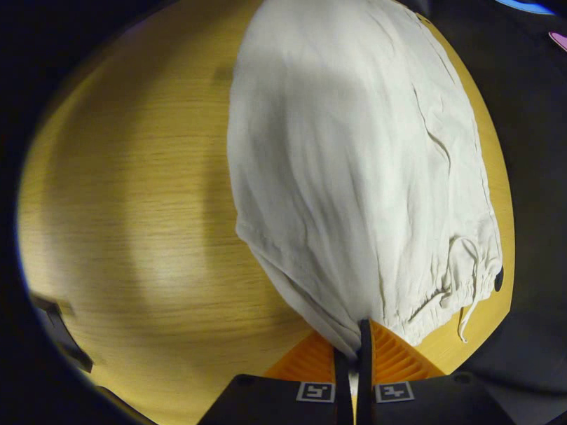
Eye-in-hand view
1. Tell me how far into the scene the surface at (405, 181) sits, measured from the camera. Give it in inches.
5.6 in
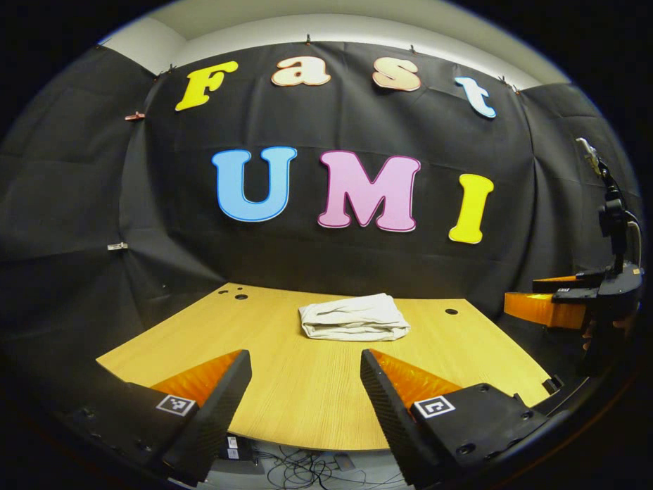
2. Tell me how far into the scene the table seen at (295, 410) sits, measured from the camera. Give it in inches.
12.3 in
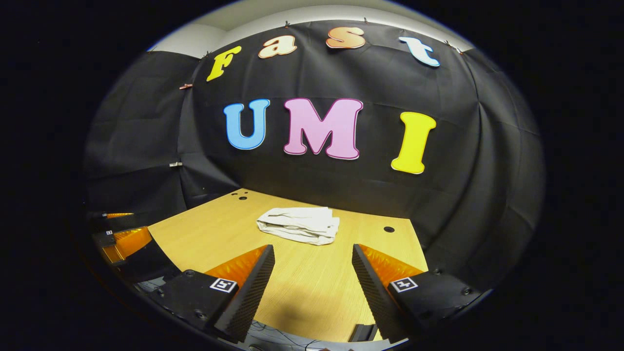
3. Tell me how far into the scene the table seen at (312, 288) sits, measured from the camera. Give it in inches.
13.1 in
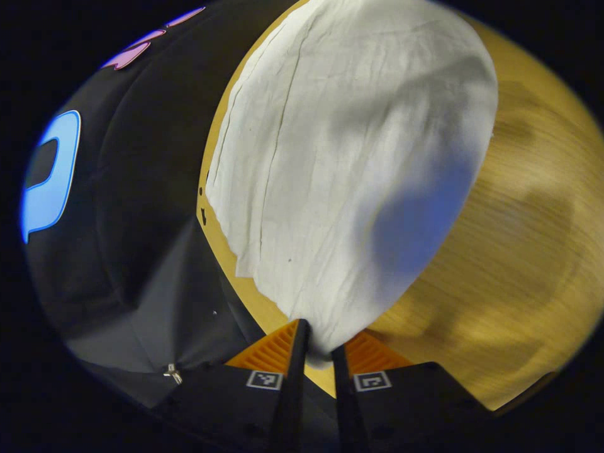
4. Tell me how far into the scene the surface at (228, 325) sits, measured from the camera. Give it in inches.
20.6 in
